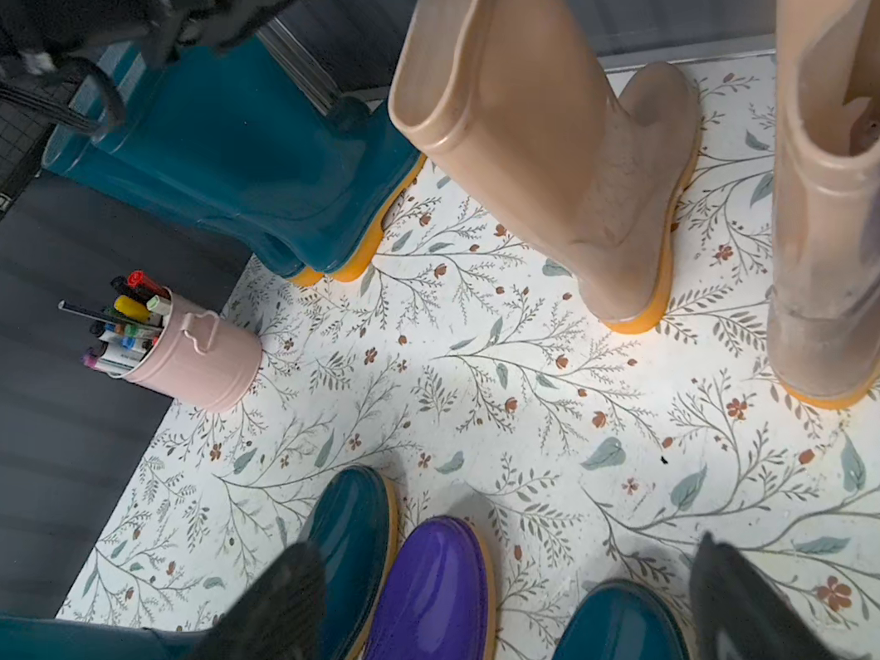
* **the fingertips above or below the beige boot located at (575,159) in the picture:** below
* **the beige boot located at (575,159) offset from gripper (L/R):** right: 32 millimetres
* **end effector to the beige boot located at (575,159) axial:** 244 millimetres
